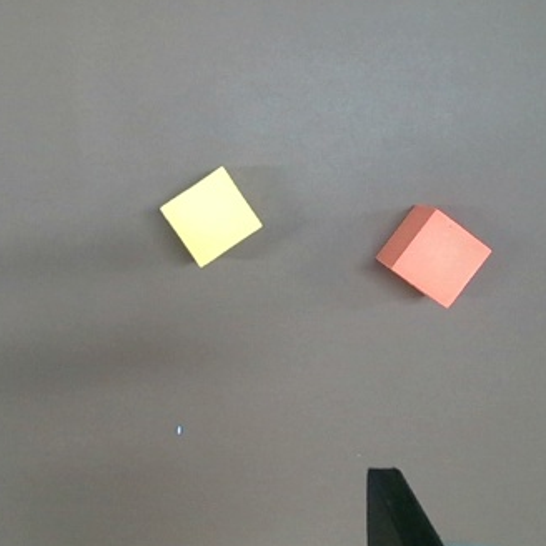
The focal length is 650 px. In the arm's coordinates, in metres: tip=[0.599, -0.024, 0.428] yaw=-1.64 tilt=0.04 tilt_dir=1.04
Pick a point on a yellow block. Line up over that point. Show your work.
Yellow block: at (210, 215)
Where the gripper would land: (219, 265)
Error right in the picture ≈ -0.005 m
Error up in the picture ≈ 0.049 m
Picture right, in the arm's axes = (cos(yaw), sin(yaw)) = (cos(-1.64), sin(-1.64)) = (-0.069, -0.998)
Picture up, in the arm's axes = (-sin(yaw), cos(yaw)) = (0.998, -0.069)
Move = error right × picture right + error up × picture up = -0.005 × (-0.069, -0.998) + 0.049 × (0.998, -0.069) = (0.049, 0.002) m
Target = tip + move = (0.599, -0.024) + (0.049, 0.002) = (0.648, -0.022) m
Length of the move = √(0.049² + 0.002²) = 0.049 m
Lined up before moving (within 0.02 m)? 0.049 ≥ 0.02, so no
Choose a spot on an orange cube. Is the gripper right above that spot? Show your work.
Orange cube: at (428, 252)
Where the gripper would land: (219, 265)
Error right in the picture ≈ 0.176 m
Error up in the picture ≈ 0.016 m
Picture right, in the arm's axes = (cos(yaw), sin(yaw)) = (cos(-1.64), sin(-1.64)) = (-0.069, -0.998)
Picture up, in the arm's axes = (-sin(yaw), cos(yaw)) = (0.998, -0.069)
Move = error right × picture right + error up × picture up = 0.176 × (-0.069, -0.998) + 0.016 × (0.998, -0.069) = (0.004, -0.177) m
Target = tip + move = (0.599, -0.024) + (0.004, -0.177) = (0.603, -0.201) m
Length of the move = √(0.004² + (-0.177)²) = 0.177 m
Lined up (within 0.02 m)? 0.177 ≥ 0.02, so no
